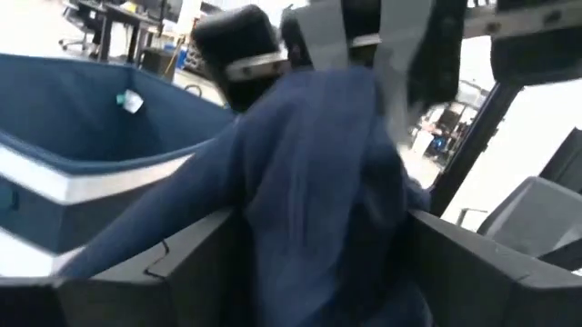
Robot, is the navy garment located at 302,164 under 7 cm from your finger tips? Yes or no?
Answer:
yes
